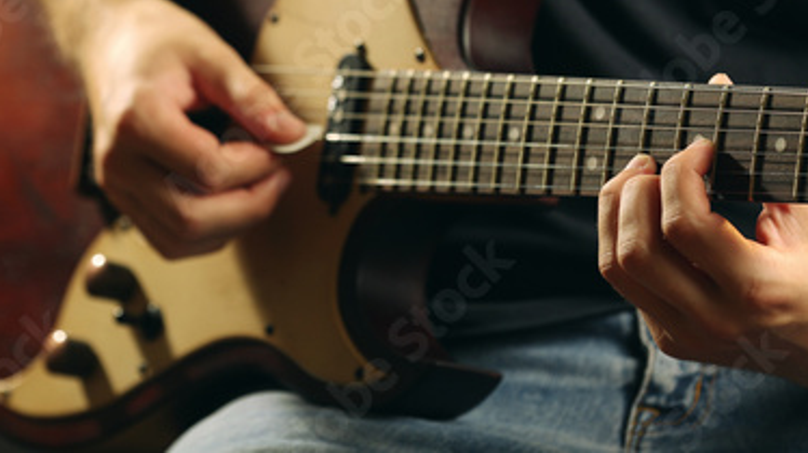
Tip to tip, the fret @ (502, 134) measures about 5.1 centimeters.
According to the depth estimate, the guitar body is 83.3 centimeters from the camera.
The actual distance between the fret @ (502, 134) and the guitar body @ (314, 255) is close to 13.8 centimeters.
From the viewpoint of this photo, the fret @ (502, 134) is 74.1 centimeters away.
